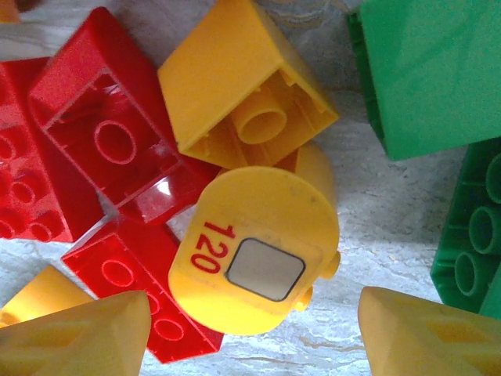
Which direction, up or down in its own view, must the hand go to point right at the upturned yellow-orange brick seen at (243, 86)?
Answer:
up
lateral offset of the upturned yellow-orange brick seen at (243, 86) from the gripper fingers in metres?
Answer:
0.003m to the left
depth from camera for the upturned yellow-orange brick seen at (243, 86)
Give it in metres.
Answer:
roughly 0.065m
